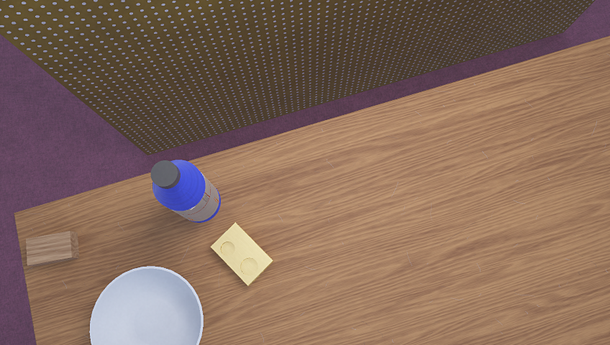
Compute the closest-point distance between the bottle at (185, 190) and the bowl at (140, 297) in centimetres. about 7 centimetres
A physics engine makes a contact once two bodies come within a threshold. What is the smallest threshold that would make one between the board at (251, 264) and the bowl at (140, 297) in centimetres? about 6 centimetres
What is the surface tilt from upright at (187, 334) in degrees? about 49°
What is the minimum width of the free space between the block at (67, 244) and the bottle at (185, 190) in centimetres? about 15 centimetres
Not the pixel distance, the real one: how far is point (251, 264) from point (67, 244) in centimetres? about 26 centimetres
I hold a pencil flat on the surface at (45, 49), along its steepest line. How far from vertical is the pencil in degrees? about 0°
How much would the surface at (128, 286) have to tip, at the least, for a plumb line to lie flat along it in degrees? about 36°
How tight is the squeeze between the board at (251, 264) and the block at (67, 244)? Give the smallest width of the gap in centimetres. about 19 centimetres
